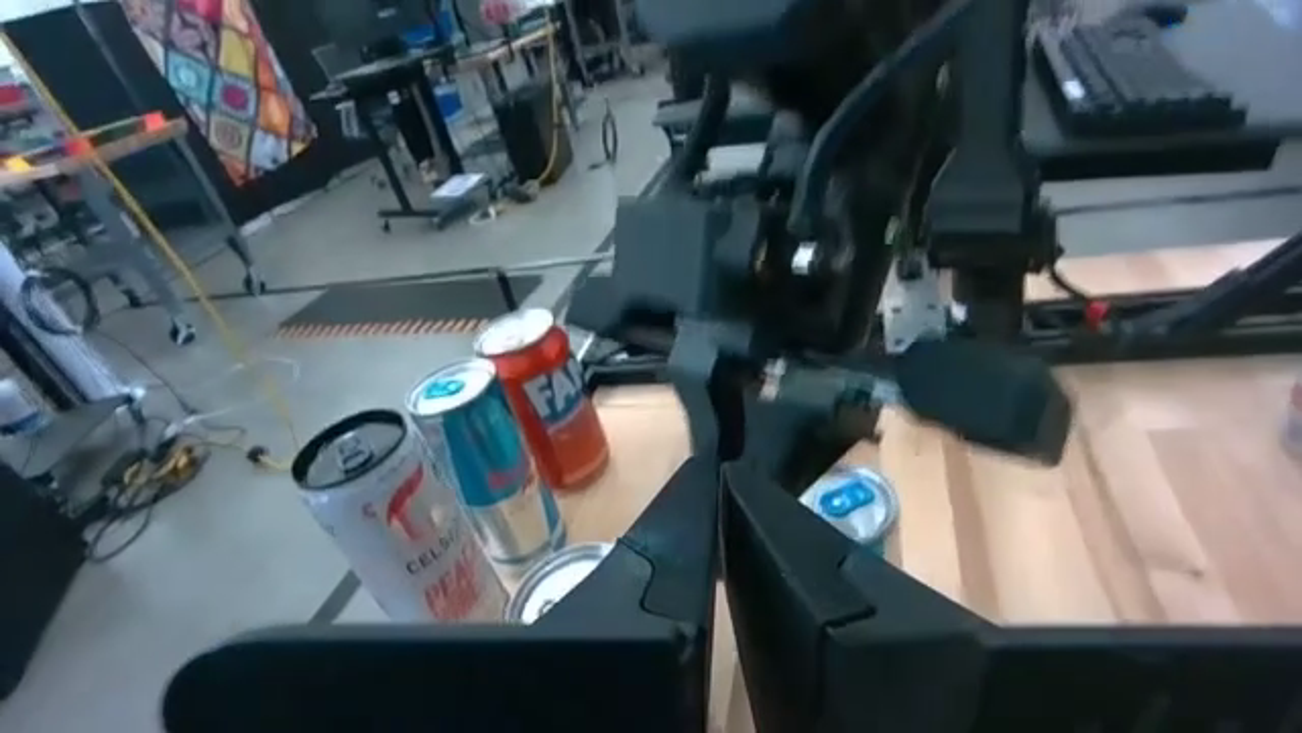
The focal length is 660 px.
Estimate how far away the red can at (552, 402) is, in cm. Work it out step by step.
Real span ≈ 13.0 cm
Endpoints: (507, 315), (593, 479)
Apparent span = √((593 - 507)² + (479 - 315)²) = 185 px
Depth = focal length · real span / apparent span = 660 · 13.0 / 185 = 46.4 cm
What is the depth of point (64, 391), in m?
2.73
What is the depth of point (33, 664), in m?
1.77
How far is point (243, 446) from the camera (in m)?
2.47
